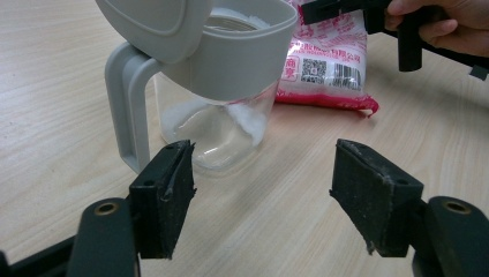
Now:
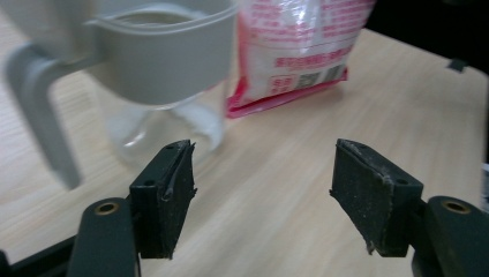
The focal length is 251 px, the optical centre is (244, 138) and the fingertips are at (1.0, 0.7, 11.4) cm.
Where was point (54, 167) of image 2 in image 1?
[129, 153]
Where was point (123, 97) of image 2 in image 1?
[188, 91]
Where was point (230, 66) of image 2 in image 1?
[281, 71]
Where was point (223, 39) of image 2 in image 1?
[279, 48]
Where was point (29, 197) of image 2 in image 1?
[98, 180]
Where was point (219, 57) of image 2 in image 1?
[276, 62]
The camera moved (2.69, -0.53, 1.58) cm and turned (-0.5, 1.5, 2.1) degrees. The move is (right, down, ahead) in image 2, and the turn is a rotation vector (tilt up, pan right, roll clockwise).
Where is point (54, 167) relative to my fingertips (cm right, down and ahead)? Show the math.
Same point in image 1: (129, 153)
Lens distortion: small
With the camera's turn undone = (129, 153) rotated by (0.5, -1.5, -2.1) degrees = (122, 155)
Shift in x = 122 - 54 = 68 px
Pixels from centre = 122 - 244 = -122 px
Depth = (focal length × move right - pixels from centre × move ahead) / shift = (251 × 2.69 - (-122) × 1.58) / 68 = (675.19 - (-192.76)) / 68 = 867.95 / 68 = 12.8 cm
Right of the camera = (x - centre x) × depth / focal length = (54 - 244) × 12.8 / 251 = -9.7 cm
Down from the camera = (y - centre y) × depth / focal length = (167 - 138) × 12.8 / 251 = 1.5 cm
Offset = (right, down, depth) - fingertips = (-9.7, 1.5, 12.8) - (1.0, 0.7, 11.4) = (-10.7, 0.8, 1.4) cm
Would closing now pinch that exact spot? no
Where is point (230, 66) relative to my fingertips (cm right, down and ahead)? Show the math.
Same point in image 1: (281, 71)
Lens distortion: small
With the camera's turn undone = (281, 71) rotated by (0.5, -1.5, -2.1) degrees = (272, 68)
Shift in x = 272 - 230 = 42 px
Pixels from centre = 272 - 244 = 28 px
Depth = (focal length × move right - pixels from centre × move ahead) / shift = (251 × 2.69 - 28 × 1.58) / 42 = (675.19 - 44.24) / 42 = 630.95 / 42 = 15.0 cm
Right of the camera = (x - centre x) × depth / focal length = (230 - 244) × 15.0 / 251 = -0.8 cm
Down from the camera = (y - centre y) × depth / focal length = (66 - 138) × 15.0 / 251 = -4.3 cm
Offset = (right, down, depth) - fingertips = (-0.8, -4.3, 15.0) - (1.0, 0.7, 11.4) = (-1.8, -5.0, 3.6) cm
Would closing now pinch that exact spot? no
